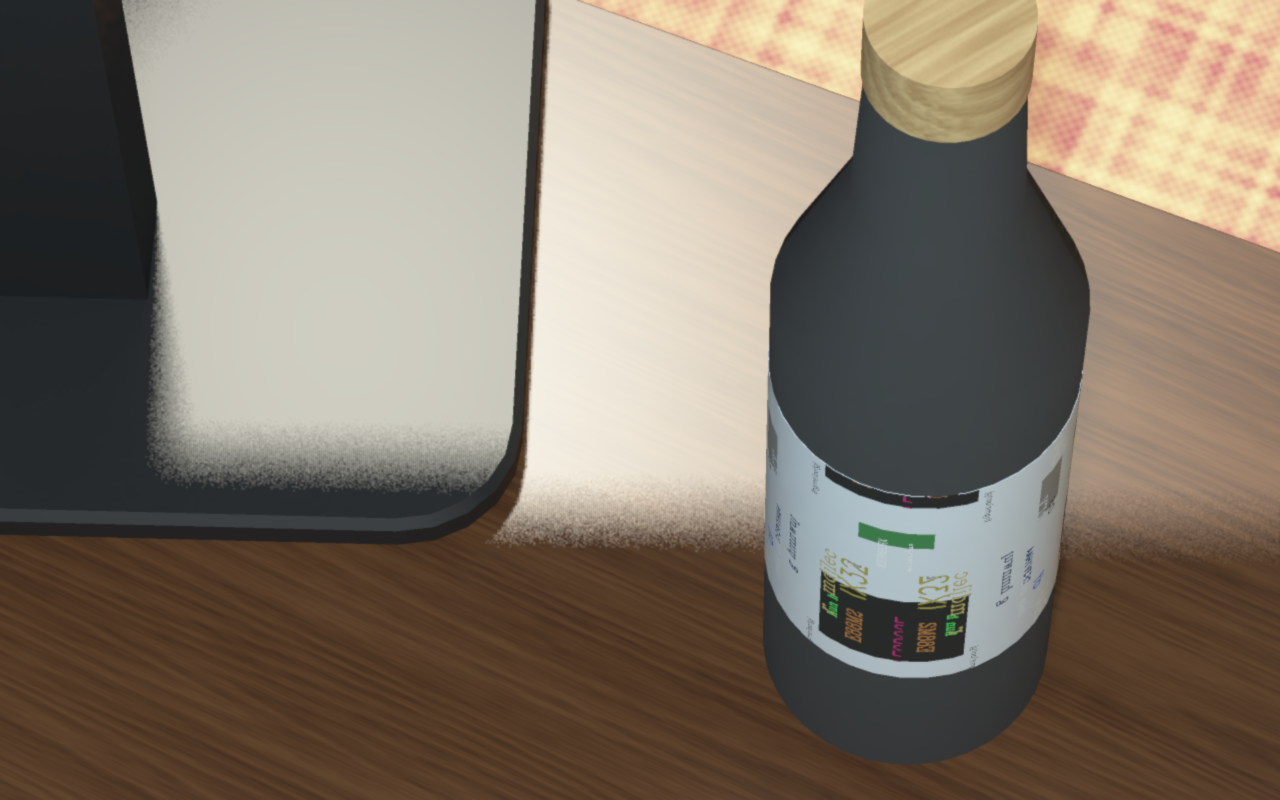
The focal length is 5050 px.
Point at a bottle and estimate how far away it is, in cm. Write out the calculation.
Location: (922, 400)
Edges: (768, 377), (1081, 384)
Span in pixels = sqrt((1081 - 768)^2 + (384 - 377)^2) = 313 px
Physical span: about 5.9 cm
Distance = focal length * physical span / span in pixels = 5050 * 5.9 / 313 = 95.2 cm
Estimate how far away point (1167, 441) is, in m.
1.086
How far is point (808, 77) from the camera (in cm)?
113.4
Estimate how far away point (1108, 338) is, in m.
1.099
